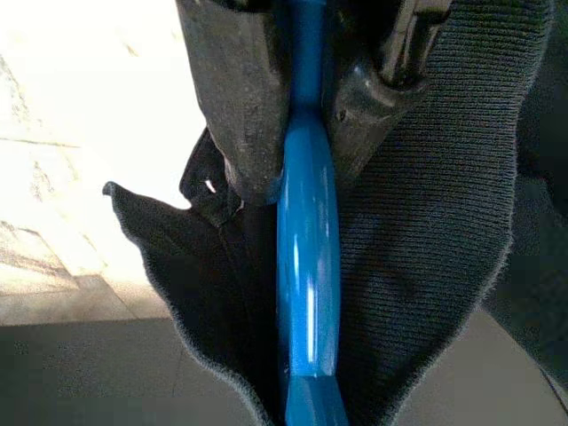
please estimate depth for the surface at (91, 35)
69.9 centimeters.
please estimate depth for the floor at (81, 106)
79.5 centimeters.
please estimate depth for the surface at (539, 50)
8.2 centimeters.
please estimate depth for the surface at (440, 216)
9.1 centimeters.
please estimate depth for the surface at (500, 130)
8.7 centimeters.
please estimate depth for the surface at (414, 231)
9.2 centimeters.
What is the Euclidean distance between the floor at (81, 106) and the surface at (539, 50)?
90.4 centimeters.
